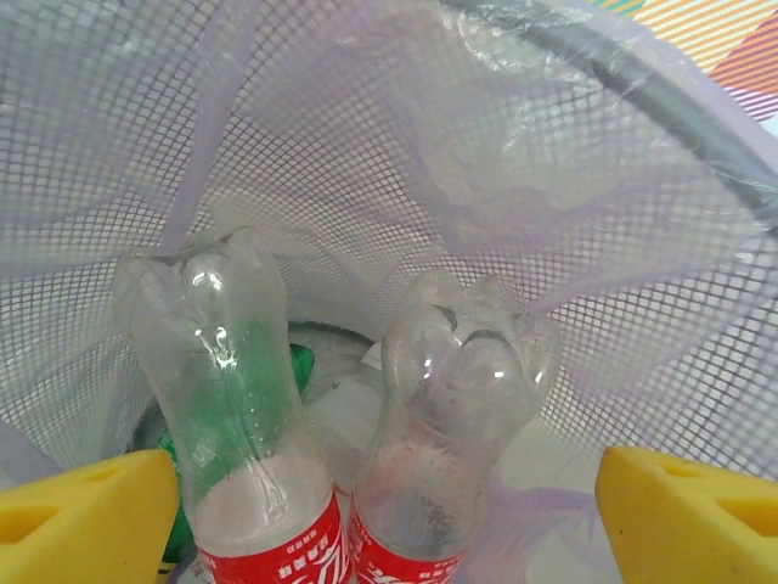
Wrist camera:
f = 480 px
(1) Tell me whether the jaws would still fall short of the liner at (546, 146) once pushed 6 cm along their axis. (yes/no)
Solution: No
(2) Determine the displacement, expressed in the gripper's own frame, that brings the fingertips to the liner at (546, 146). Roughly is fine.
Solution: 4 cm to the right; 5 cm up; 4 cm forward
